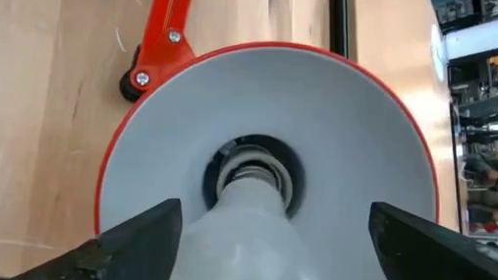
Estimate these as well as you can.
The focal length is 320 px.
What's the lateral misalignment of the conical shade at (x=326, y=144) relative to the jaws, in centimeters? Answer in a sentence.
In the left-right direction, the conical shade at (x=326, y=144) is displaced from the claw by 2.6 centimeters to the right.
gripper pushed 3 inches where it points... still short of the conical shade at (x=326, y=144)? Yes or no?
No
